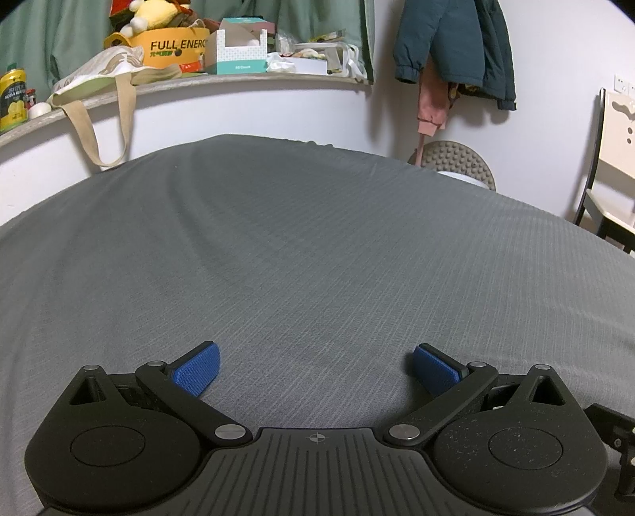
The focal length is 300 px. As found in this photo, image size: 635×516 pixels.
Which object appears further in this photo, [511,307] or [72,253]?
[72,253]

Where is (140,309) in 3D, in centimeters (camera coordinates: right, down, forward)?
(-12.2, 2.1, 18.0)

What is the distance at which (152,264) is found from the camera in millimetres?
220

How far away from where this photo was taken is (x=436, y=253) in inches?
9.52

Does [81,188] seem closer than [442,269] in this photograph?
No

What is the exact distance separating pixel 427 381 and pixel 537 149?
5.137ft

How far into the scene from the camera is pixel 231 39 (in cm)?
63.7

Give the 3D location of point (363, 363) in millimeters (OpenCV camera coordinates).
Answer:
(23, 44, 155)

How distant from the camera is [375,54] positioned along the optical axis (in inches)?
40.11

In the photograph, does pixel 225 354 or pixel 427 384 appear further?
pixel 225 354

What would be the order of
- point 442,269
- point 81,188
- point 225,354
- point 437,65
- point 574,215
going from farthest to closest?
point 574,215
point 437,65
point 81,188
point 442,269
point 225,354

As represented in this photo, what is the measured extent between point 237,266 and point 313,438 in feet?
0.582

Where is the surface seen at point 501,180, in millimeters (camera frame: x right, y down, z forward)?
(929, -510, 1303)

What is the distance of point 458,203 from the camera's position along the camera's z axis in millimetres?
331

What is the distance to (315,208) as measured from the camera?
0.301 m

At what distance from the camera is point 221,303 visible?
0.190 metres

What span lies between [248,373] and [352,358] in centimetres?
5.5

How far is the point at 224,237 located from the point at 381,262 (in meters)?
0.135

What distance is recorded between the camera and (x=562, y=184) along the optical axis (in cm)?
110.5

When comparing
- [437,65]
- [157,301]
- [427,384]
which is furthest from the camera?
[437,65]

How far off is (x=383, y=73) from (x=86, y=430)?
1.473 m

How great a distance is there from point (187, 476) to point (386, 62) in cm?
149.6

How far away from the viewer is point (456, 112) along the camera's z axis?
1.244 meters
